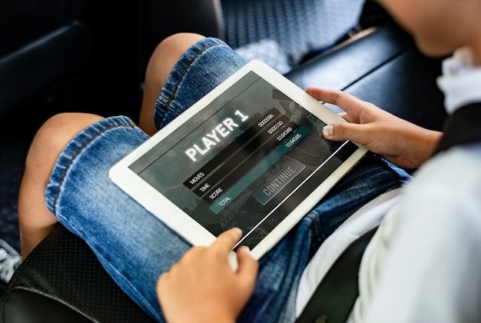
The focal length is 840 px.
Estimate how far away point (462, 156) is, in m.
0.58
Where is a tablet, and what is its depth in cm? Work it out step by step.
Pixel: (238, 161)
Edges: (125, 191), (344, 120)
Apparent size = sqrt((344 - 125)^2 + (191 - 120)^2) = 230 px
True size ≈ 20.8 cm
Depth = focal length * true size / apparent size = 840 * 20.8 / 230 = 76.0 cm
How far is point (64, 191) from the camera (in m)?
0.76
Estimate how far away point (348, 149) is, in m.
0.77
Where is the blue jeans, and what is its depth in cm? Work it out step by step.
Pixel: (160, 244)
Edges: (52, 177), (403, 183)
Apparent size = sqrt((403 - 52)^2 + (183 - 177)^2) = 351 px
True size ≈ 31.3 cm
Depth = focal length * true size / apparent size = 840 * 31.3 / 351 = 74.9 cm
